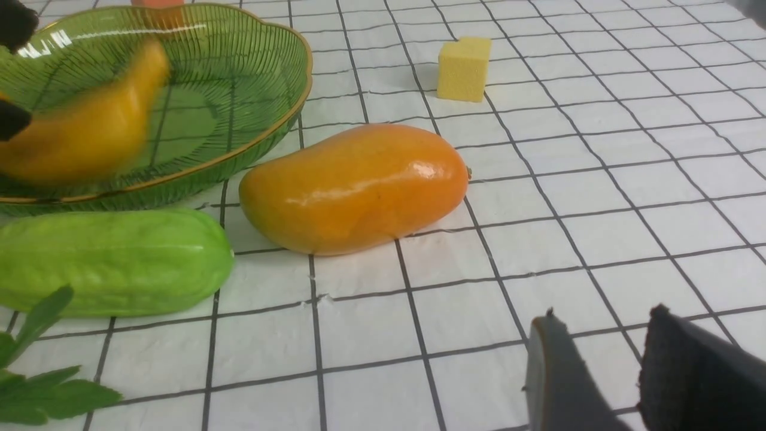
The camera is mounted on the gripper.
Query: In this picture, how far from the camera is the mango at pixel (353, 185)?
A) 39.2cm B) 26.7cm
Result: B
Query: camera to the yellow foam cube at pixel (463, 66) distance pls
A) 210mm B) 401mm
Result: B
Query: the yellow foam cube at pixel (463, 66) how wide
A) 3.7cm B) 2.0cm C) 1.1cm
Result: A
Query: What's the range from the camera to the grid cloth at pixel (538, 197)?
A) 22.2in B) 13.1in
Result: B
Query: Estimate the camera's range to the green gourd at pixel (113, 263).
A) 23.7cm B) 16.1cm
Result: A
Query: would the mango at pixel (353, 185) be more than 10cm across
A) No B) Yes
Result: A
